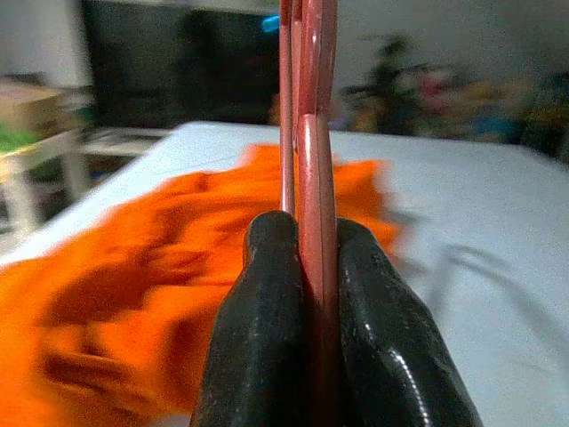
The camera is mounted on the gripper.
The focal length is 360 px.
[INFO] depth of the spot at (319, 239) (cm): 7.2
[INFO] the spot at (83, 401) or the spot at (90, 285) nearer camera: spot at (83, 401)
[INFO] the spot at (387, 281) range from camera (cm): 6.4
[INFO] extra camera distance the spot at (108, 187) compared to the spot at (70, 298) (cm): 28.4
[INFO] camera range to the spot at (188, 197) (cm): 26.3
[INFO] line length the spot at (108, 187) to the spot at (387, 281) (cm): 46.0
